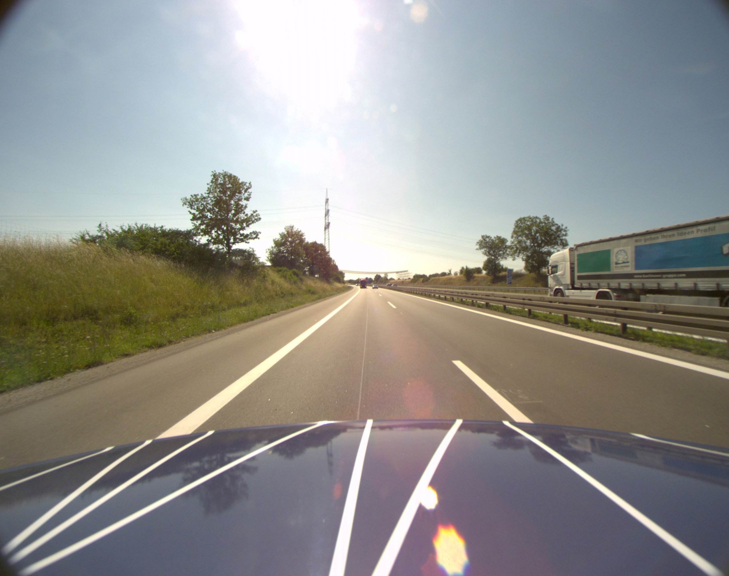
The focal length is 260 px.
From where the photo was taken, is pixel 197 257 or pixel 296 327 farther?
pixel 197 257

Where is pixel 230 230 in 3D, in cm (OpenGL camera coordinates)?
(-1290, 554, -2578)

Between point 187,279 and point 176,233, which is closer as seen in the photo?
point 187,279

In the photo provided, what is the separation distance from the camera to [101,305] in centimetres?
951

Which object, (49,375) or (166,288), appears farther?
(166,288)

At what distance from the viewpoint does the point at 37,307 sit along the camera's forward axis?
7.63m

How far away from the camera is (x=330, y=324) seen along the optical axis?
11514mm

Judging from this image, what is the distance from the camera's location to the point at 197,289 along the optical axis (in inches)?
586

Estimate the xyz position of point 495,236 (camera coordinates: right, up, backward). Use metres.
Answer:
(26.04, 10.17, -52.02)

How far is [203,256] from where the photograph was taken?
64.6 feet

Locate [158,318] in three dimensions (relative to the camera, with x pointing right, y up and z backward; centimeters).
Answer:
(-816, -121, -1067)

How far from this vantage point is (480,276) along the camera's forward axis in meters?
59.3

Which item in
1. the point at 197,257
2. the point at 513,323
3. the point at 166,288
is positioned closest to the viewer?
the point at 513,323

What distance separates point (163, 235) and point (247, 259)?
6145 millimetres

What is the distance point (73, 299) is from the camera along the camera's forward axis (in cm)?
865

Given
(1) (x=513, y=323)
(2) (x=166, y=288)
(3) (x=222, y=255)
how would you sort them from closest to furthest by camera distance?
(1) (x=513, y=323)
(2) (x=166, y=288)
(3) (x=222, y=255)

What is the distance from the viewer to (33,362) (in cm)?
594

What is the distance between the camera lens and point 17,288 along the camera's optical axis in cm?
792

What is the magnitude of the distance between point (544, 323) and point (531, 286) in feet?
104

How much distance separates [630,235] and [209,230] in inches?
1154

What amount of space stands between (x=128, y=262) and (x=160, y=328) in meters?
6.21

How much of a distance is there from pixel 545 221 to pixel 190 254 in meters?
42.5

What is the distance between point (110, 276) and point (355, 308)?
1256cm
